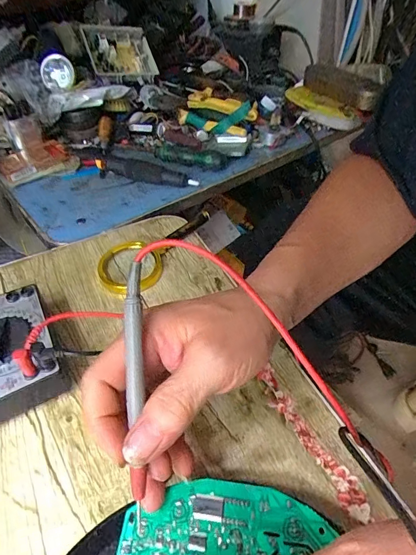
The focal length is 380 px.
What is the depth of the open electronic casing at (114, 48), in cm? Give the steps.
Opposite edges: (79, 25), (158, 74)
Actual size ~ 17.3 cm
Size in pixels = sqrt((158 - 79)**2 + (74 - 25)**2) = 93 px
Depth = focal length * actual size / size in pixels = 380 * 17.3 / 93 = 70.7 cm
